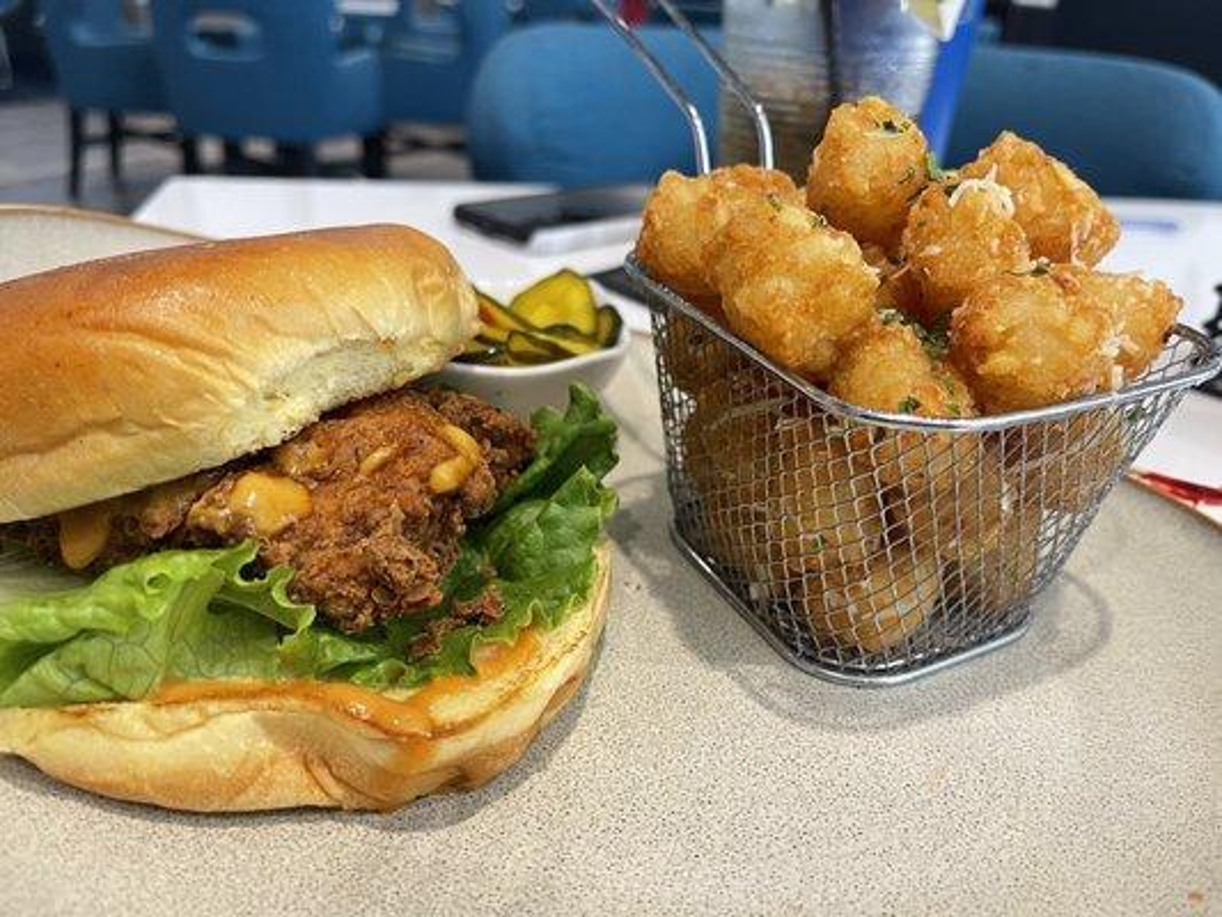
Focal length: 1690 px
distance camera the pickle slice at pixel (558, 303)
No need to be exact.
about 0.51 m

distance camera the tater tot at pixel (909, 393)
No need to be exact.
about 0.38 m

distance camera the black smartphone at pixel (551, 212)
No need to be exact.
about 0.68 m

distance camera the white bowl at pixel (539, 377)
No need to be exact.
about 0.46 m

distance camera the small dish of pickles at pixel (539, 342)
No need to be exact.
about 0.48 m

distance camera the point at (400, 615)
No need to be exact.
about 0.39 m

